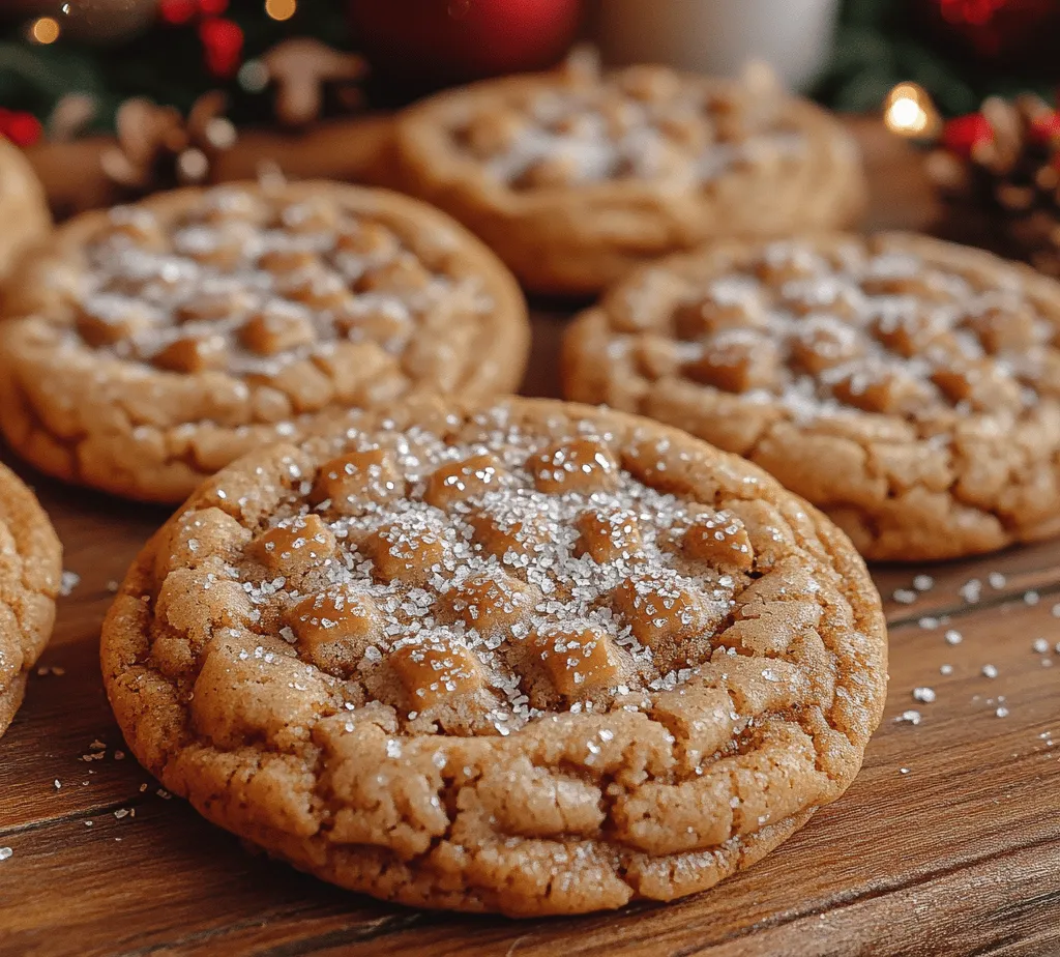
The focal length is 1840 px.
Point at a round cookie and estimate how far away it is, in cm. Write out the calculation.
Location: (499, 659)
Edge pixels: (101, 648), (881, 669)
Apparent size = √((881 − 101)² + (669 − 648)²) = 780 px
Real size ≈ 8.9 cm
Depth = focal length × real size / apparent size = 1840 × 8.9 / 780 = 21.0 cm
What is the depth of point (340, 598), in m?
0.211
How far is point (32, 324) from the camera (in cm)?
27.1
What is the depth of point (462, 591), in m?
0.214
